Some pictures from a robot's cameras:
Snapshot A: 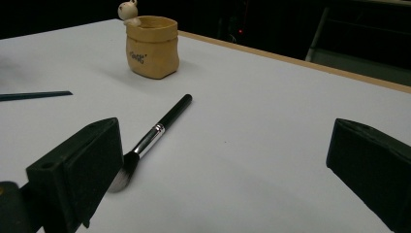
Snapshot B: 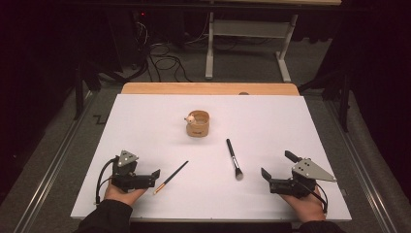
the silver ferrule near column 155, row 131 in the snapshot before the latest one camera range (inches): 8.4
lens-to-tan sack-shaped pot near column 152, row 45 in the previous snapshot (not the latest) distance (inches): 11.7
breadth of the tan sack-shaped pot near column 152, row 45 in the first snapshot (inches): 3.0
